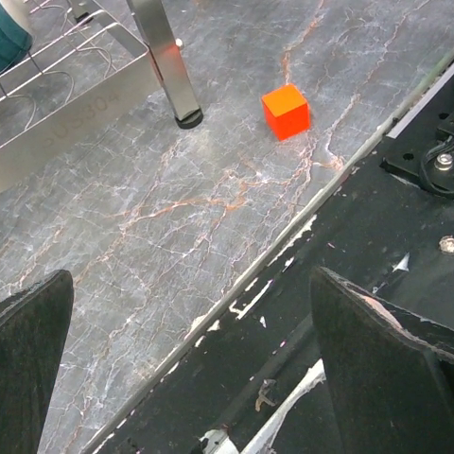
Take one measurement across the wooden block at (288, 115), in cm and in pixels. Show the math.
True size ≈ 3.5 cm
Edge pixels: (276, 90), (297, 134)
Size in pixels = √((297 - 276)² + (134 - 90)²) = 49 px
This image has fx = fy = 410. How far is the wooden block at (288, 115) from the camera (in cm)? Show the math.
Depth = focal length × true size / size in pixels = 410 × 3.5 / 49 = 29.3 cm
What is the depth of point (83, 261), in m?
0.296
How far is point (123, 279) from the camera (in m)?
0.278
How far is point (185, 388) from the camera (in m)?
0.227
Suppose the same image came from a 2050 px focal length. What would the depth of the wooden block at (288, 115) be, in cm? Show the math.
Depth = focal length × true size / size in pixels = 2050 × 3.5 / 49 = 146.4 cm
